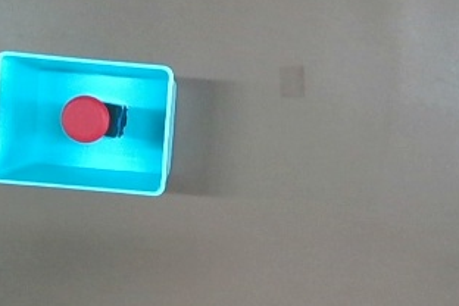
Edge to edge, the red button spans 0.037 m.
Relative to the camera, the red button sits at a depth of 0.459 m.
